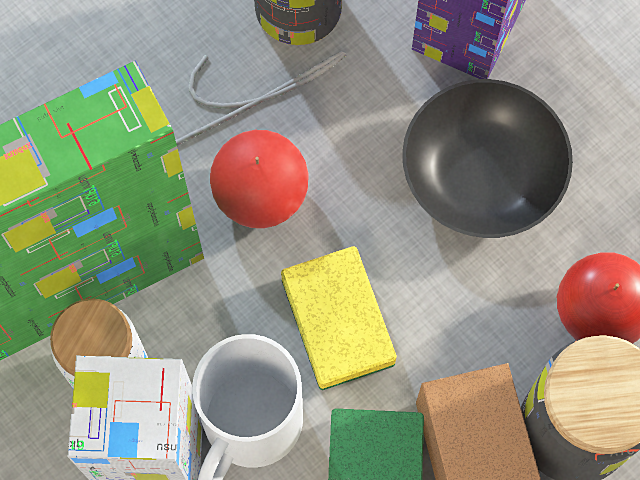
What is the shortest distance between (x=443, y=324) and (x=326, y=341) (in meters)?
0.10

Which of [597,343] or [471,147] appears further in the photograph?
[471,147]

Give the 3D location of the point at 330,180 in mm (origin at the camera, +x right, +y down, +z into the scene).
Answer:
(9, -49, 1228)

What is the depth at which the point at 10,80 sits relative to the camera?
4.117 feet

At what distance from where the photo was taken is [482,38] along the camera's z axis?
118.6 cm

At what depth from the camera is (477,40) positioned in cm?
119.3

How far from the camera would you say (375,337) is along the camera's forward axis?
3.806ft

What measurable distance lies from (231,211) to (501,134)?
238 millimetres

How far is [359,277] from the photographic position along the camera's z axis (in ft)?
3.85

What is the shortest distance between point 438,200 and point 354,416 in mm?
197

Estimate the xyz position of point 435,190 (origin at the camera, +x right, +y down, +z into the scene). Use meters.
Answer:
(0.094, -0.040, 1.216)

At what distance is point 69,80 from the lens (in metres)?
1.25

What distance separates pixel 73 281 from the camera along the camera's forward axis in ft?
3.62

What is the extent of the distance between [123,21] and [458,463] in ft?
1.57

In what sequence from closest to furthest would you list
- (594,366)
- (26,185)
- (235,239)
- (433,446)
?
(26,185)
(594,366)
(433,446)
(235,239)

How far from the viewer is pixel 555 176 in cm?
120.7

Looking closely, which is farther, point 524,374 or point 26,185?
point 524,374
